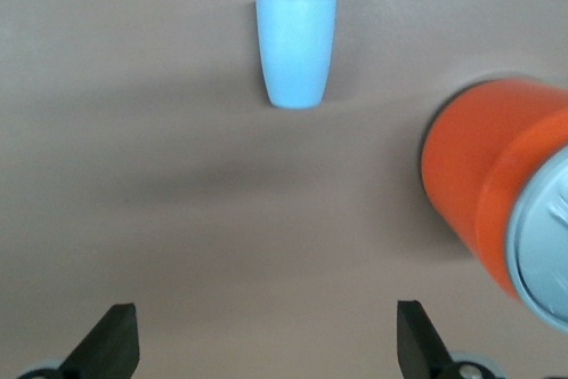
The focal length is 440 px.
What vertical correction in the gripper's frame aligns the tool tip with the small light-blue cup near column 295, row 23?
Up: 14.3 cm
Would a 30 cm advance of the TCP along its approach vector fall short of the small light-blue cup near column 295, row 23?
No
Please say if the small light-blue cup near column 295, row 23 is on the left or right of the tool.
right
